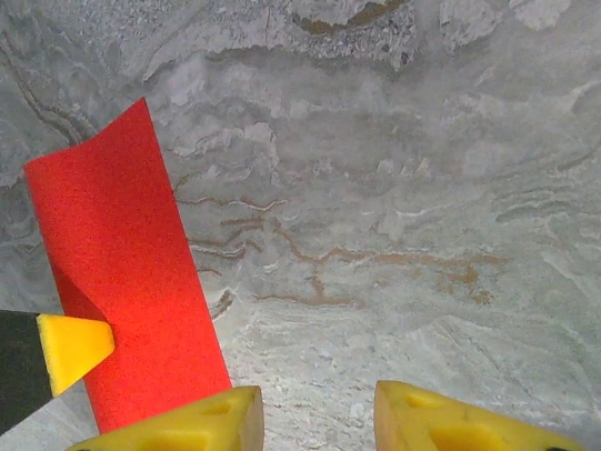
| measured depth of the spot at pixel [491, 184] | 0.113 m. |
| the spot at pixel [198, 272] z-depth | 0.186 m. |
| camera depth of the spot at pixel [581, 98] | 0.100 m. |
| depth margin the spot at pixel [120, 106] over the spot at pixel [251, 312] | 0.031 m. |
| more distant of the spot at pixel [388, 116] / the spot at pixel [27, 136] | The spot at pixel [27, 136]. |
